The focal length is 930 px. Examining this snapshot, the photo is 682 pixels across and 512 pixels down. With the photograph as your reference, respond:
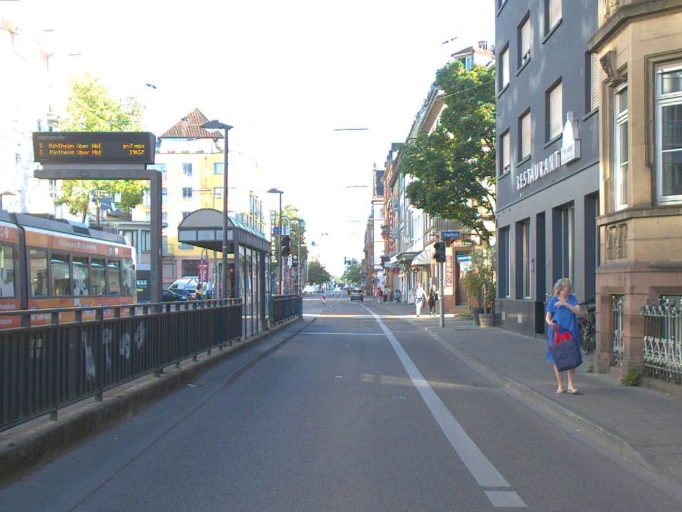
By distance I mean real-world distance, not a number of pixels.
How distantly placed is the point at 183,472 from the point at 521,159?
21.8 m

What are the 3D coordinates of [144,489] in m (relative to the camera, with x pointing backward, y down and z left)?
(-7.35, 1.76, 1.55)

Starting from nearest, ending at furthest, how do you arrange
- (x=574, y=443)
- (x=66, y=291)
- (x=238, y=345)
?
(x=574, y=443) < (x=238, y=345) < (x=66, y=291)

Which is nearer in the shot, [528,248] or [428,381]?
[428,381]

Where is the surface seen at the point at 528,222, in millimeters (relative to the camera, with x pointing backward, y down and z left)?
(-29377, -992, -5927)

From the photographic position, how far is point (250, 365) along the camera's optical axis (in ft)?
57.1

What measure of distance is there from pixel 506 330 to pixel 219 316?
1292 centimetres

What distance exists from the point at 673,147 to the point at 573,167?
805cm

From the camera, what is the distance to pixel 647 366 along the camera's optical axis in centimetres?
1413

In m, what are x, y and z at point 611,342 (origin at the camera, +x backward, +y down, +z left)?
(-15.88, 1.42, -4.65)

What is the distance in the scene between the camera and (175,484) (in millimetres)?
7545

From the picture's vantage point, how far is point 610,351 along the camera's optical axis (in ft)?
52.2

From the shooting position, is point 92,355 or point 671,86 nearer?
point 92,355

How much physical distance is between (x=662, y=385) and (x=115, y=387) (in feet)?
25.9

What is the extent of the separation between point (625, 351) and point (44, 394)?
10525 mm

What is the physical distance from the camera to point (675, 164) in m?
17.6

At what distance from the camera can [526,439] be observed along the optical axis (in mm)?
9795

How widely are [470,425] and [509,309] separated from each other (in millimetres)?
23481

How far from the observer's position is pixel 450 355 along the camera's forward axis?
837 inches

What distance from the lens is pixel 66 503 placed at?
22.0ft

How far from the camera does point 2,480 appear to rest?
21.1ft

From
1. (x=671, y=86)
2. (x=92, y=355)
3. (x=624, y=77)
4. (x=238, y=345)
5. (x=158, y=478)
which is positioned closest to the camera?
(x=158, y=478)

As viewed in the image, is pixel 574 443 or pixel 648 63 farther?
pixel 648 63
